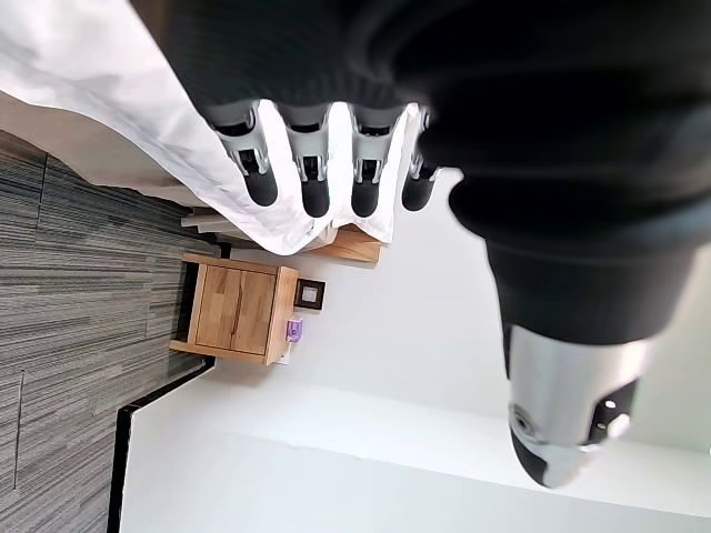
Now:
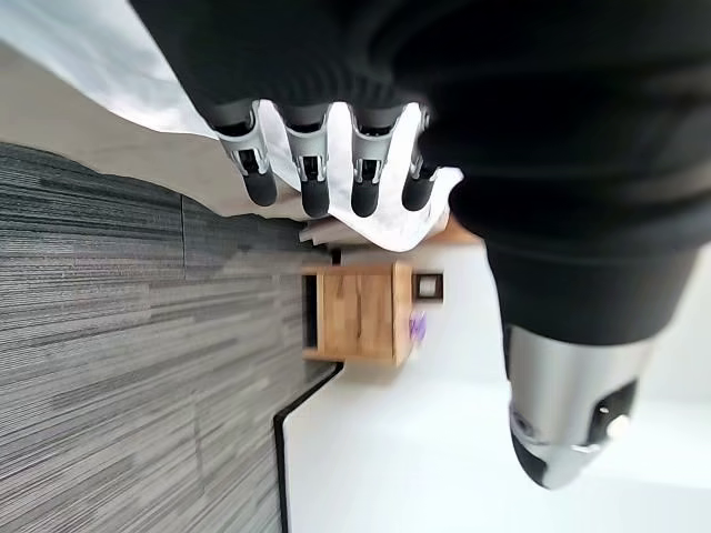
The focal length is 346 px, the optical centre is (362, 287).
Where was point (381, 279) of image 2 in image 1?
[265, 279]
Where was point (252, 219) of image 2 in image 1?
[131, 193]
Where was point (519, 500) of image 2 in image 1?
[357, 494]
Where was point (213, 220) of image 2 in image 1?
[83, 185]
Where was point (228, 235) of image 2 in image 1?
[99, 204]
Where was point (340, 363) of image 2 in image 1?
[210, 359]
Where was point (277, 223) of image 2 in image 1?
[160, 203]
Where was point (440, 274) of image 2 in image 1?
[323, 283]
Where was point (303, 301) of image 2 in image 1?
[179, 289]
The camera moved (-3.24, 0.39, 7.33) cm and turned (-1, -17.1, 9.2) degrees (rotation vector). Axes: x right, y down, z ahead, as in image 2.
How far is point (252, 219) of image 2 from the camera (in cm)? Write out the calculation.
In image 1: (131, 193)
Lens distortion: small
Without the rotation = (131, 193) rotated by (1, 17.1, -9.2) degrees = (248, 225)
Shift in y = 225 - 219 = 6 px, too small to triangulate
Depth ≈ 114.1 cm
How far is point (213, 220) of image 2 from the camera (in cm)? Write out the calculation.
In image 1: (83, 185)
Lens distortion: small
Without the rotation = (83, 185) rotated by (1, 17.1, -9.2) degrees = (212, 227)
Shift in y = 227 - 220 = 7 px, too small to triangulate
Depth ≈ 98.6 cm
